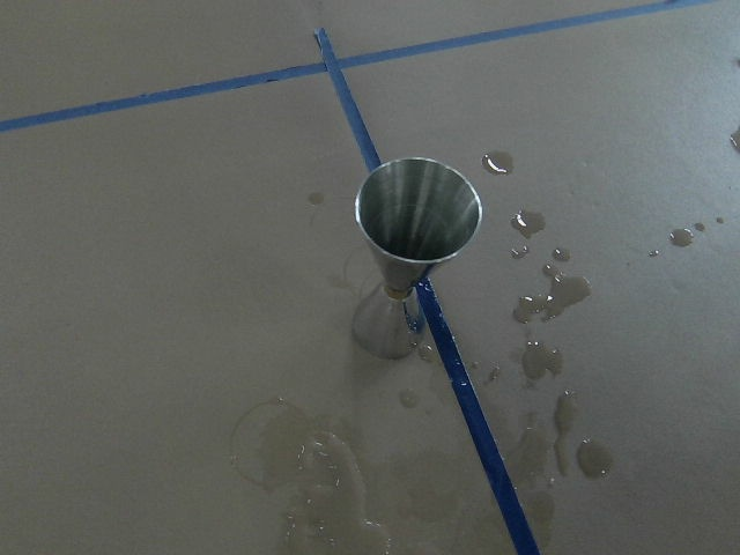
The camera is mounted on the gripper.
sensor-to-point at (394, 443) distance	277 mm.
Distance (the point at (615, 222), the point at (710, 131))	121 mm.
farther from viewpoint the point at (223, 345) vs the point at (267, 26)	The point at (267, 26).
